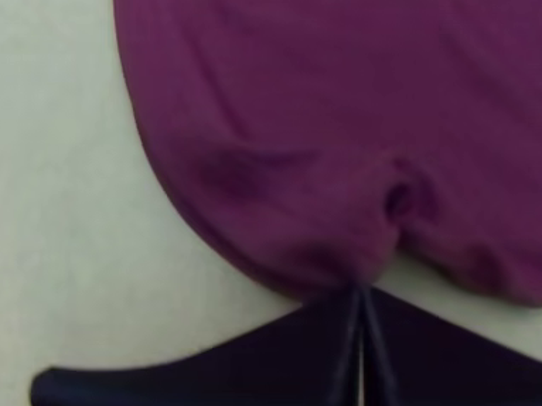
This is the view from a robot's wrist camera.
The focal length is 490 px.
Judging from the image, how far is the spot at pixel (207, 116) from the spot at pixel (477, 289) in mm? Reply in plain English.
Straight line: 102 mm.

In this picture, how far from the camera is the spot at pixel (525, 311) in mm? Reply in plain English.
About 139 mm.

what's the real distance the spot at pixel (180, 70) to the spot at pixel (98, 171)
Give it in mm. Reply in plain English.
Roughly 44 mm.

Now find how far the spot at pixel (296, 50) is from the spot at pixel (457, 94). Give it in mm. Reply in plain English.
Around 59 mm.

